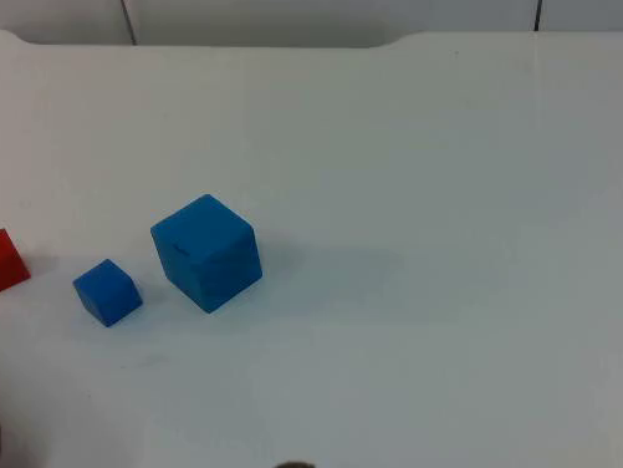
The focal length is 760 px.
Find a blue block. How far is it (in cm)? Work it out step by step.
Position in the image: (207, 248)
Edge pixels: (180, 210), (238, 292)
Size in pixels = sqrt((238 - 180)^2 + (292 - 210)^2) = 100 px
Physical size: about 6.7 cm
Distance from the camera = focal length * physical size / size in pixels = 760 * 6.7 / 100 = 50.9 cm
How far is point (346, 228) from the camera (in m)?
0.56
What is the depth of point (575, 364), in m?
0.47
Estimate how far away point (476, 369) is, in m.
0.47
